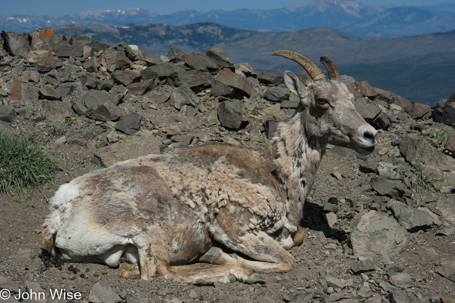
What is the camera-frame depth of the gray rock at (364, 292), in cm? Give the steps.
Edges: (356, 292), (371, 292)
Real size across the line of sight ~ 23.0 cm
Apparent size = 371 - 356 = 15 px
Focal length ~ 320 px
Depth = focal length * real size / apparent size = 320 * 23.0 / 15 = 490.7 cm
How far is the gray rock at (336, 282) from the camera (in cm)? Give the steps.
Edges: (325, 280), (345, 284)
Real size across the line of sight ~ 33.8 cm
Apparent size = sqrt((345 - 325)**2 + (284 - 280)**2) = 20 px
Depth = focal length * real size / apparent size = 320 * 33.8 / 20 = 540.8 cm
